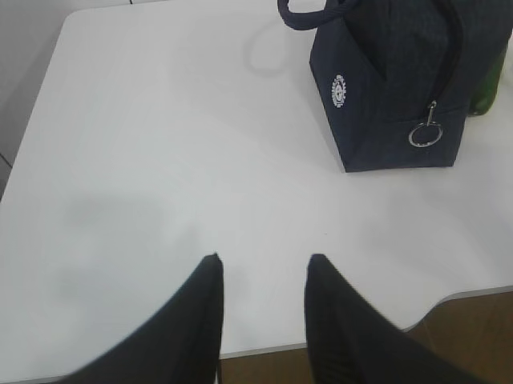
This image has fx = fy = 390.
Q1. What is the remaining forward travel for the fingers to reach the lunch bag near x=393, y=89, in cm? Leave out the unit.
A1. 26

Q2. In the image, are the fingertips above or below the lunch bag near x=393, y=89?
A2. below

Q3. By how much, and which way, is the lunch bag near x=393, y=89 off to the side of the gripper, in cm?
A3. right 12

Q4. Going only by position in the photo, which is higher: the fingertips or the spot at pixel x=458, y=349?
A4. the fingertips

